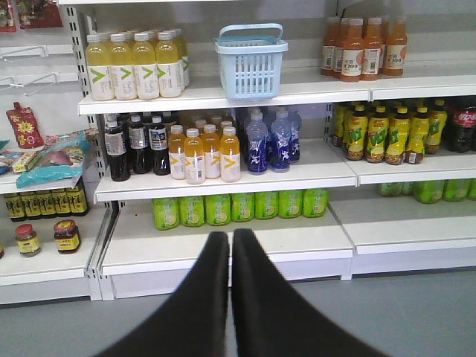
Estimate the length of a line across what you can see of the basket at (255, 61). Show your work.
True size ~ 16.1 cm
Edges: (219, 63), (281, 60)
Size in the image = sqrt((281 - 219)**2 + (63 - 60)**2) = 62 px
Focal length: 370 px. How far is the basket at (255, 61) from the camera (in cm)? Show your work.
Distance from the camera = focal length * true size / size in the image = 370 * 16.1 / 62 = 96.1 cm
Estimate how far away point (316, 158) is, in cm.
136.9
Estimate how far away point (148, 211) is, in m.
1.496
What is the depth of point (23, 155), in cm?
124.0
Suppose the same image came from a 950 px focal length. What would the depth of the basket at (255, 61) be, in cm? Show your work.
Distance from the camera = focal length * true size / size in the image = 950 * 16.1 / 62 = 246.7 cm
